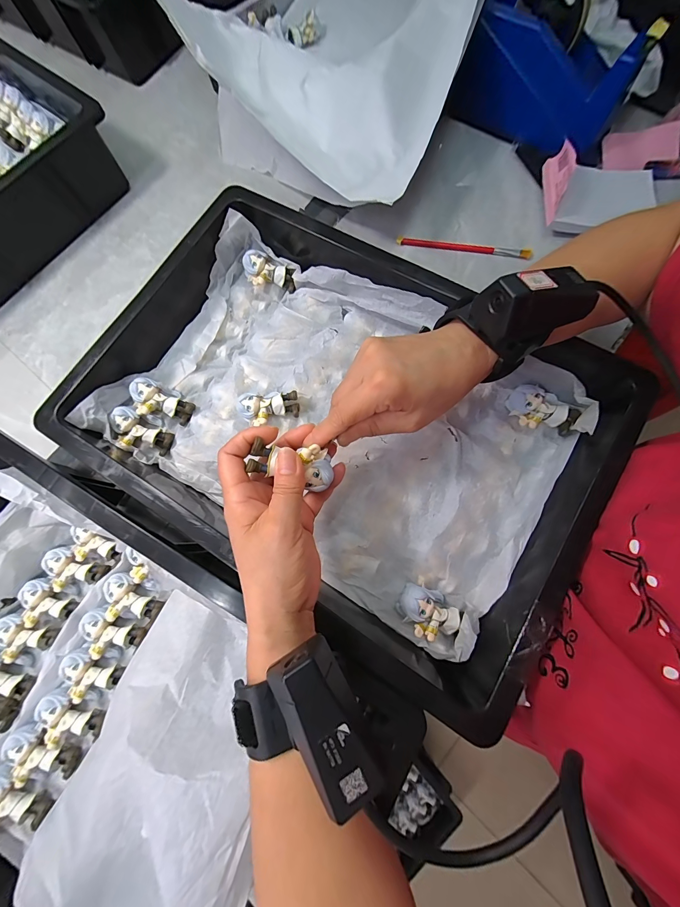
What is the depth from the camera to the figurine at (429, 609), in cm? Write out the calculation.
Edge pixels: (404, 587), (456, 633)
Actual size across the view ~ 6.0 cm
Size in pixels = sqrt((456 - 404)**2 + (633 - 587)**2) = 69 px
Focal length ~ 320 px
Depth = focal length * actual size / size in pixels = 320 * 6.0 / 69 = 27.8 cm
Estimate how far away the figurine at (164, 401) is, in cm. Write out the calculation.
Edge pixels: (129, 385), (190, 419)
Actual size across the view ~ 7.3 cm
Size in pixels = sqrt((190 - 129)**2 + (419 - 385)**2) = 70 px
Depth = focal length * actual size / size in pixels = 320 * 7.3 / 70 = 33.4 cm
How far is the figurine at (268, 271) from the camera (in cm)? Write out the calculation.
Edge pixels: (242, 264), (293, 276)
Actual size across the view ~ 6.0 cm
Size in pixels = sqrt((293 - 242)**2 + (276 - 264)**2) = 52 px
Depth = focal length * actual size / size in pixels = 320 * 6.0 / 52 = 36.9 cm
